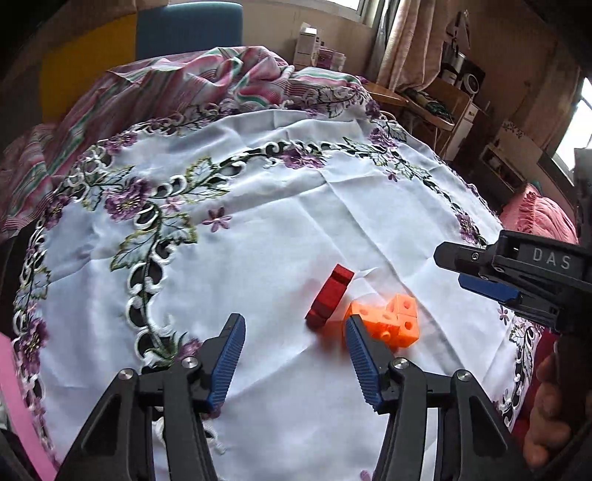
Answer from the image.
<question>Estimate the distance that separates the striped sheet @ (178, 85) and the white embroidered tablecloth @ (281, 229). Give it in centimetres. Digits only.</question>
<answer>34.3</answer>
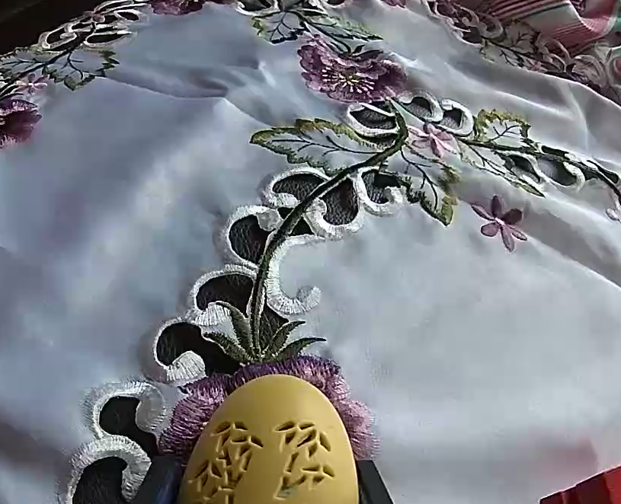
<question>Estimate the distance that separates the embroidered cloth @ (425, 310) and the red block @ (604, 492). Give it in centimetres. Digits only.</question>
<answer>8.7</answer>
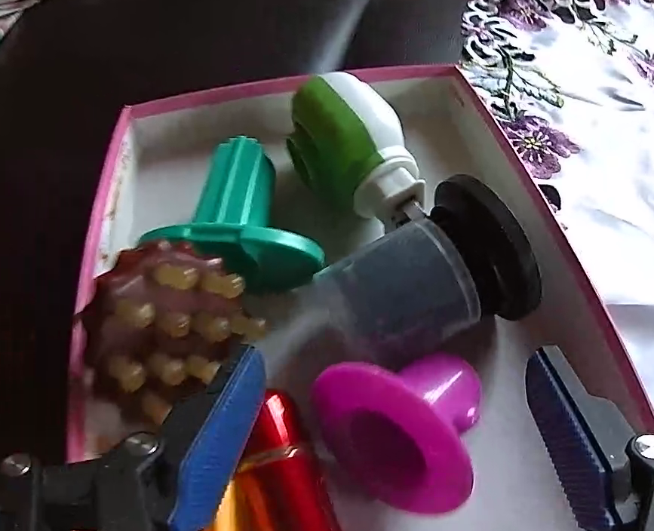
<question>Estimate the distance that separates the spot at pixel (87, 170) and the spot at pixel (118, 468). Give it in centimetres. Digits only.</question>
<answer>22.5</answer>
